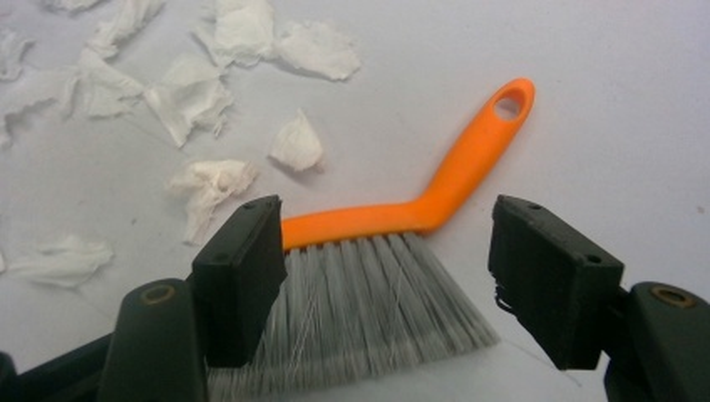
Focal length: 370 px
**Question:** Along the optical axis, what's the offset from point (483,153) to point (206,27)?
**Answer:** 5.0 cm

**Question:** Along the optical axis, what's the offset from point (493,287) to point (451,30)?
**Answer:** 6.0 cm

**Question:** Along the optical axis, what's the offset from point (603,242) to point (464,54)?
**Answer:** 4.5 cm

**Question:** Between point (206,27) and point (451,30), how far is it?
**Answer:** 16.5 cm

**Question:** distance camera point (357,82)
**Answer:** 22.9 cm

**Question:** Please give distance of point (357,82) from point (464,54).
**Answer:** 7.3 cm

